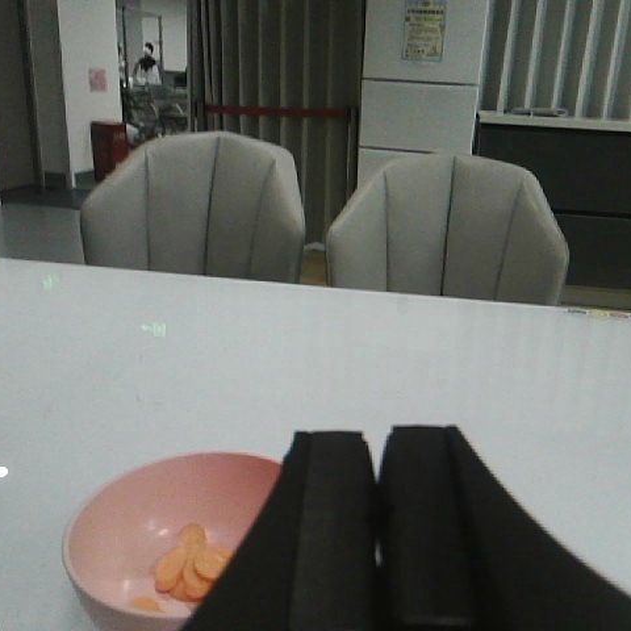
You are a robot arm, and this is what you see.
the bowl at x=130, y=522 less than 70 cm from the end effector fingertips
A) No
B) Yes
B)
